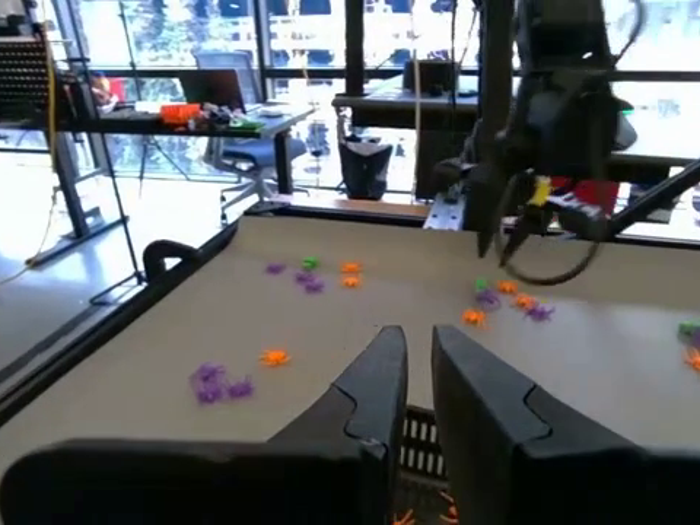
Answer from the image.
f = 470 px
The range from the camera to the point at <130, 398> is 0.43 metres.
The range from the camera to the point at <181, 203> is 3.45 metres.
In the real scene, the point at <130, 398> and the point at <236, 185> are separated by 3.19 metres, point to point.
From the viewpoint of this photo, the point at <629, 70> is 2.91 metres away.
